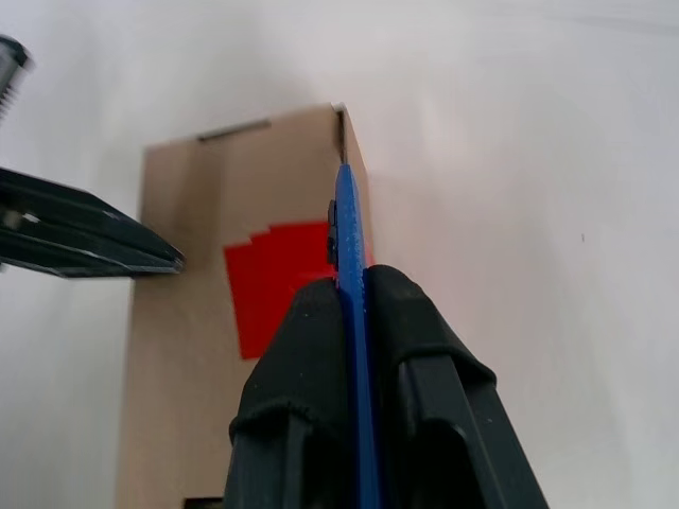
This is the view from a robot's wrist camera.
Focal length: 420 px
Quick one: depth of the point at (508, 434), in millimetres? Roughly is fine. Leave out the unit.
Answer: 56
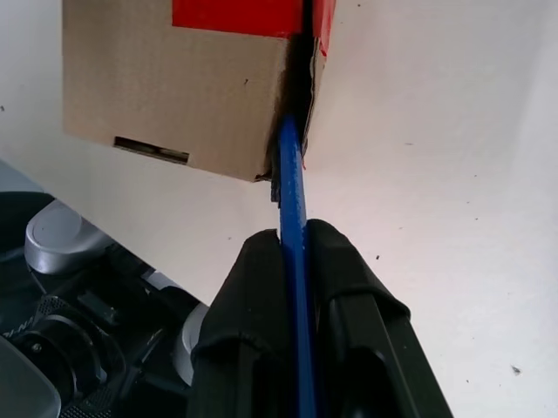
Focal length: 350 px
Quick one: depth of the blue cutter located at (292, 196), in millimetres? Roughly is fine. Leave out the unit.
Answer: 88
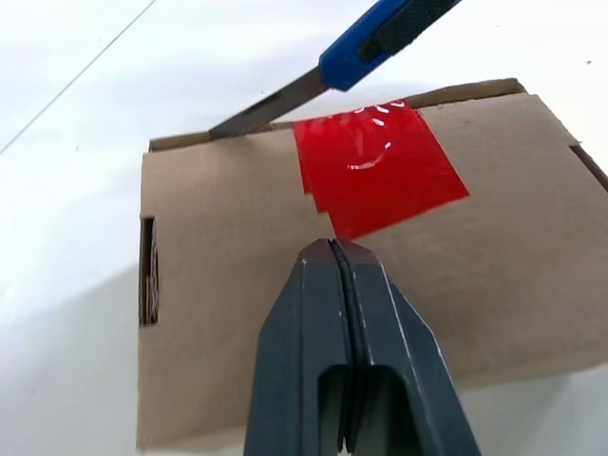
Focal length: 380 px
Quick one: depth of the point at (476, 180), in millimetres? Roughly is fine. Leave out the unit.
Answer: 120
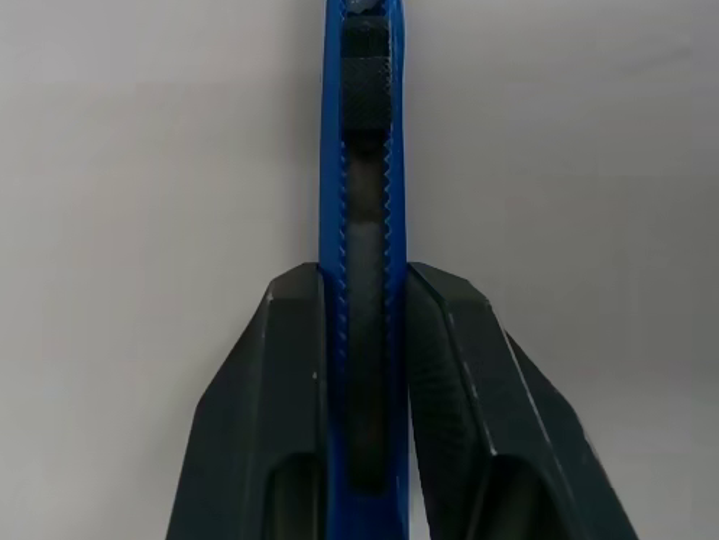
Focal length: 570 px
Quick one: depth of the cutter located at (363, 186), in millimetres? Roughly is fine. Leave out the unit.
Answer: 95
